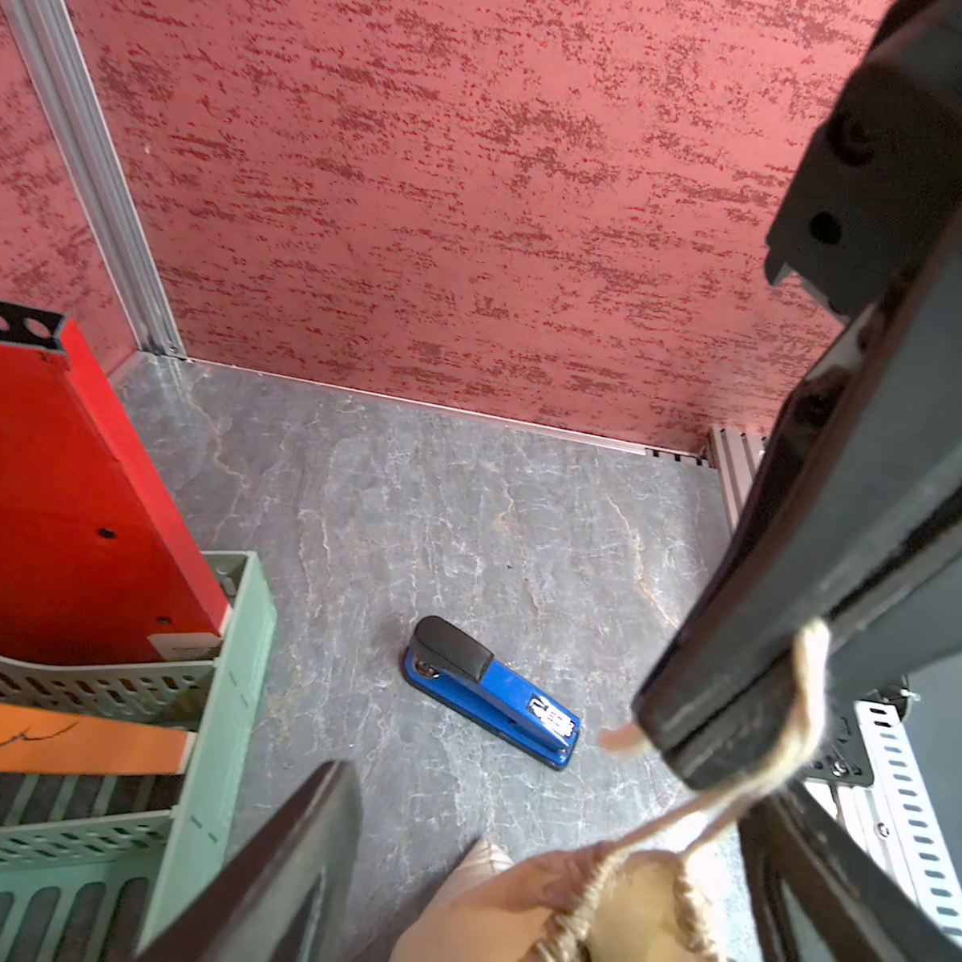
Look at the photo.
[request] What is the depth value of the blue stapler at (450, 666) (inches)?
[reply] 16.2 in.
